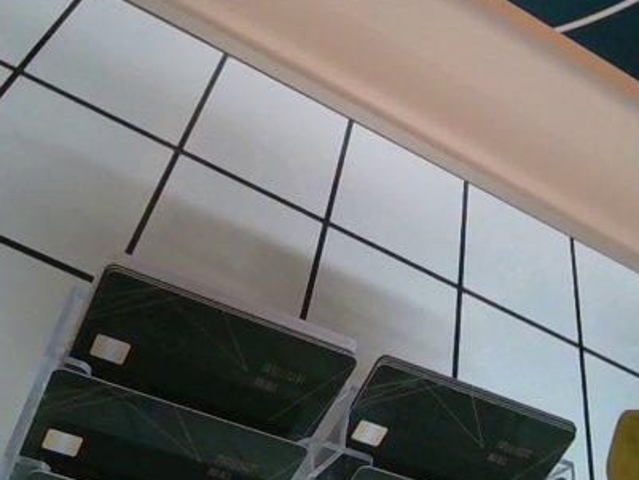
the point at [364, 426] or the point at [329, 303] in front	The point at [364, 426].
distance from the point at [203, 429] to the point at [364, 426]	5.8cm.
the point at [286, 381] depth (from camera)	21.0cm.
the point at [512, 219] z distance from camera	48.0cm.
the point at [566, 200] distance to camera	51.6cm.
